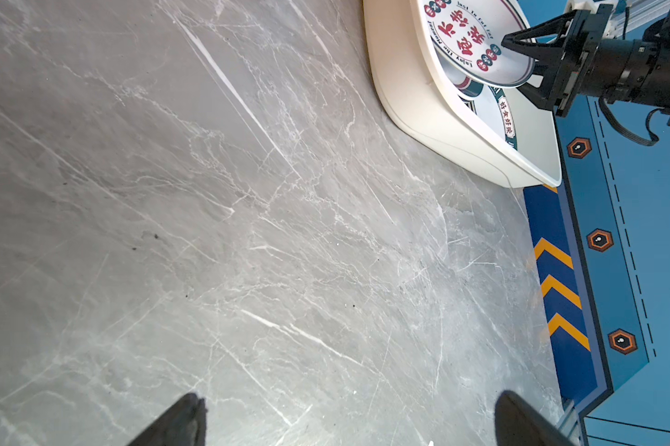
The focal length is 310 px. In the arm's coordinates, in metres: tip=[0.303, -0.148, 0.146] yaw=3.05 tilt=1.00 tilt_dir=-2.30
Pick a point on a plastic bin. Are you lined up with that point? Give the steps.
Plastic bin: pixel (398, 89)
Going straight down, the gripper lands at: (198, 371)
Error right in the image ≈ 0.160 m
Error up in the image ≈ 0.256 m
Image right, in the arm's axes = (cos(yaw), sin(yaw)) = (cos(3.05), sin(3.05)) = (-0.996, 0.091)
Image up, in the arm's axes = (-sin(yaw), cos(yaw)) = (-0.091, -0.996)
Move = error right × image right + error up × image up = 0.160 × (-0.996, 0.091) + 0.256 × (-0.091, -0.996) = (-0.183, -0.240) m
New position = tip + move = (0.303, -0.148) + (-0.183, -0.240) = (0.120, -0.388) m
Length of the move = √((-0.183)² + (-0.240)²) = 0.302 m
Lined up (within 0.02 m)? 0.302 ≥ 0.02, so no
